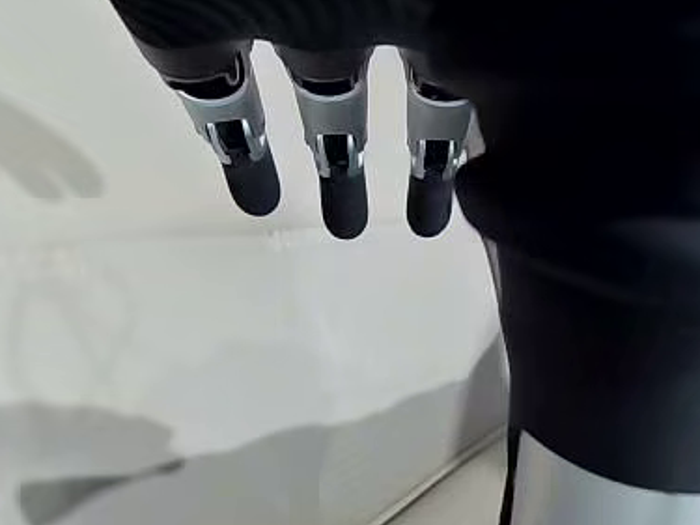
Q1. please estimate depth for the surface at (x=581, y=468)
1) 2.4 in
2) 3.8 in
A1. 1) 2.4 in

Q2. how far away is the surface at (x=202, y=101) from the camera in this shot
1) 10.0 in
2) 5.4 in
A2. 2) 5.4 in

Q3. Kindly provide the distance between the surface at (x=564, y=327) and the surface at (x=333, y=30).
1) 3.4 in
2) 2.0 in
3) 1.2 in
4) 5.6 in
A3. 2) 2.0 in

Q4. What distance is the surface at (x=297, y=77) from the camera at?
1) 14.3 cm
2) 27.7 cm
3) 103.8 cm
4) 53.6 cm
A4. 1) 14.3 cm

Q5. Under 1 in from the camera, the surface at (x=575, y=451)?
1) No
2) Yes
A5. 1) No

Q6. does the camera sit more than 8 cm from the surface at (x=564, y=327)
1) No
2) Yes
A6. 1) No

